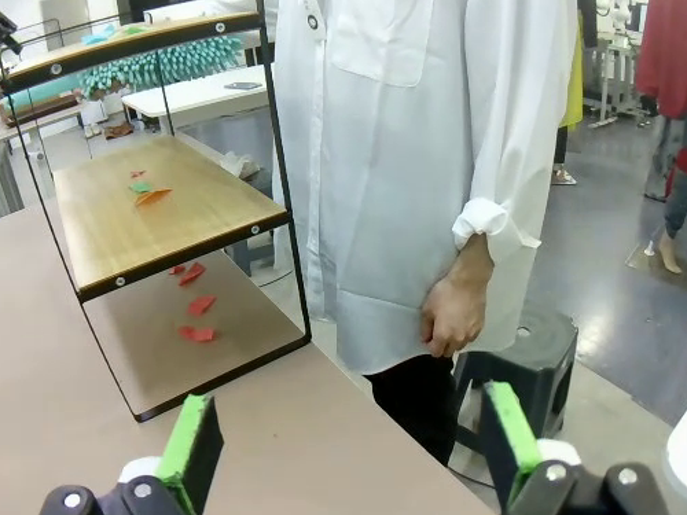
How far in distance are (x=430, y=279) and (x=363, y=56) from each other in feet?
0.950

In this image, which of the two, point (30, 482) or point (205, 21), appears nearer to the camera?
point (205, 21)

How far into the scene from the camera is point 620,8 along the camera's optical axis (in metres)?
3.531

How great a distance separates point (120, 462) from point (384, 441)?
0.246 meters

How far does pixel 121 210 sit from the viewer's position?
0.494 metres

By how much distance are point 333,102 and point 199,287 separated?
302mm

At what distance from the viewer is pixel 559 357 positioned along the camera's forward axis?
1066 millimetres

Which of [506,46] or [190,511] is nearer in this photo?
[190,511]

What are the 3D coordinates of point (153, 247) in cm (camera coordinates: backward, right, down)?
(-41.4, -16.7, -0.9)

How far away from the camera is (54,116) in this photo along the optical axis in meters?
1.986

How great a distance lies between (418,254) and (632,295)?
169.3 centimetres

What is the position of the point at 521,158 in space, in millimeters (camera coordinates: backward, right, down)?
(-475, 181, -100)

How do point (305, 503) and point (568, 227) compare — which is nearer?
point (305, 503)

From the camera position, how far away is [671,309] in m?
1.743

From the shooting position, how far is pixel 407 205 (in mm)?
596

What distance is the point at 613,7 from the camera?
354.2 cm

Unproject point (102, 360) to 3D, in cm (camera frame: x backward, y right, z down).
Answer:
(-53.0, -28.5, 12.2)

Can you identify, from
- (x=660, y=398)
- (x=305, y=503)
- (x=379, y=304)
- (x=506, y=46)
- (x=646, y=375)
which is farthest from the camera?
(x=646, y=375)

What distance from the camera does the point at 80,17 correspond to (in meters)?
4.976

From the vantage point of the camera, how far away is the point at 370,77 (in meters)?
0.552

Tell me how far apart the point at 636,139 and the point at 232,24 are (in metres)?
4.172

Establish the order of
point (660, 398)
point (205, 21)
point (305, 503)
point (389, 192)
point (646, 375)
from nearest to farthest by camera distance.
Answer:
point (205, 21)
point (305, 503)
point (389, 192)
point (660, 398)
point (646, 375)

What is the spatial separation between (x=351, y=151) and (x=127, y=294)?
1.200 ft
